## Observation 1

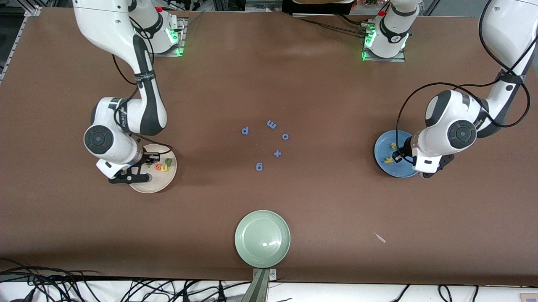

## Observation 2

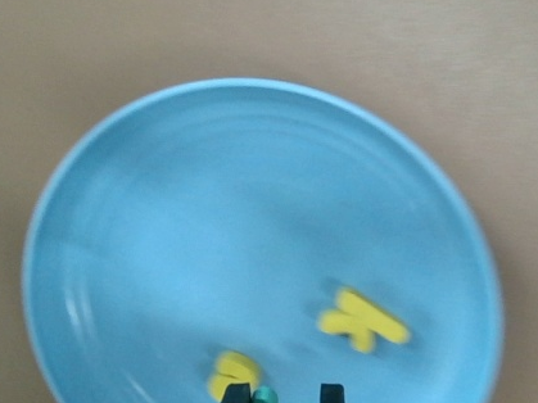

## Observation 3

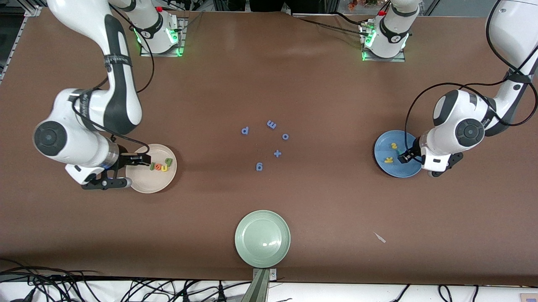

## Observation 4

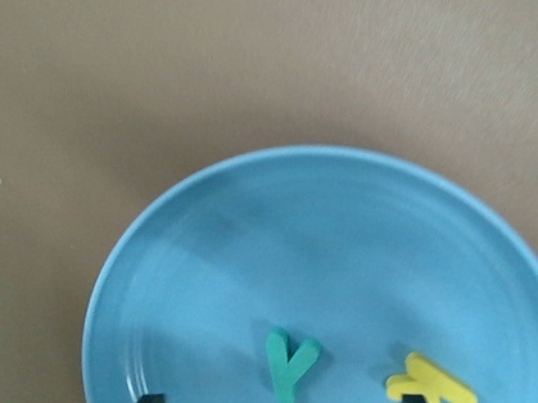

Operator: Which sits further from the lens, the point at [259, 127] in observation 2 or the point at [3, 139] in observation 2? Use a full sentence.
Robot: As for the point at [3, 139] in observation 2 and the point at [259, 127] in observation 2, the farther away is the point at [3, 139] in observation 2.
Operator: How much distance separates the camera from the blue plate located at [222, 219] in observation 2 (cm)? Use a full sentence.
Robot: Relative to the camera, the blue plate located at [222, 219] in observation 2 sits at a depth of 21.9 centimeters.
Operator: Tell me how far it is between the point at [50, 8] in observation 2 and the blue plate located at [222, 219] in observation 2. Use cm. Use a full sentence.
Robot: Going straight from the point at [50, 8] in observation 2 to the blue plate located at [222, 219] in observation 2 covers 11.5 centimeters.
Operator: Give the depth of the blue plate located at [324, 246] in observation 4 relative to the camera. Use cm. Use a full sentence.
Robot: The blue plate located at [324, 246] in observation 4 sits 20.3 centimeters from the camera.
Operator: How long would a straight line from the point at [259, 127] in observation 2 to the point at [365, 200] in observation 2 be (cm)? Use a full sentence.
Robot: The vector from the point at [259, 127] in observation 2 to the point at [365, 200] in observation 2 has a length of 5.2 centimeters.
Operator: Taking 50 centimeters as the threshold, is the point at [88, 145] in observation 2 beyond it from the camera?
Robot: no
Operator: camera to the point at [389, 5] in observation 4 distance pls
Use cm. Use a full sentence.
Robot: The camera depth at the point at [389, 5] in observation 4 is 18.7 centimeters.
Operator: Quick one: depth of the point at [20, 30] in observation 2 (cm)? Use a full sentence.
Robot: As far as I can tell, the point at [20, 30] in observation 2 is 22.7 centimeters from the camera.
